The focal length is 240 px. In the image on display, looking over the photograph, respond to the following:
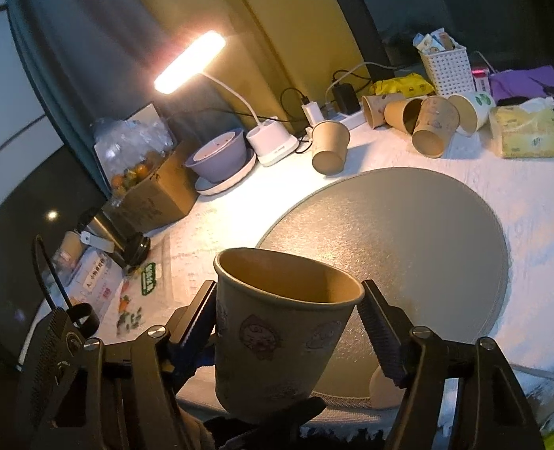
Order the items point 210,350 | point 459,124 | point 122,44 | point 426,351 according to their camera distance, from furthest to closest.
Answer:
point 122,44 → point 459,124 → point 210,350 → point 426,351

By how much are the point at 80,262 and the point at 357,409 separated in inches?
23.54

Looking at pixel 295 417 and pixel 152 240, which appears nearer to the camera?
pixel 295 417

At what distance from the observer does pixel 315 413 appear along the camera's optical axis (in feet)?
0.305

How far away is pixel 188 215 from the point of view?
560 mm

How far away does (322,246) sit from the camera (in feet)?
0.954

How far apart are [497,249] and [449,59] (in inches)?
16.02

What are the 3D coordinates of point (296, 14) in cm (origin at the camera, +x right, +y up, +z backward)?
(3.4, 44.4, -37.1)

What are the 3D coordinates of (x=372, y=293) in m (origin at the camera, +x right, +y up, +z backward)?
(0.042, -0.031, -0.101)

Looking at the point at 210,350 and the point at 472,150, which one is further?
the point at 472,150

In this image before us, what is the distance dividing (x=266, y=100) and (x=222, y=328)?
0.546 meters

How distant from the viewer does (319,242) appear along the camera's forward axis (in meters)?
0.301

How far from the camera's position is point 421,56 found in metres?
0.368

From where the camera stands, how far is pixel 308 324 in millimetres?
81

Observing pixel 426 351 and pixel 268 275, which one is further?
pixel 268 275

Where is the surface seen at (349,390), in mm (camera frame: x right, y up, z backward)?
(57, -135, -158)

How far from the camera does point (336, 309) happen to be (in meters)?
0.083

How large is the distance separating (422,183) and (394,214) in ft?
0.216

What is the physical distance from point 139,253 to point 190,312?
0.495 meters

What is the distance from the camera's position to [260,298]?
0.080 metres

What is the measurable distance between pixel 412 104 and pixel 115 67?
743mm

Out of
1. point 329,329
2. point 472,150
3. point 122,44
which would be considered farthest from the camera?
point 122,44

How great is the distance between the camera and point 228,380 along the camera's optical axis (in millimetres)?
98
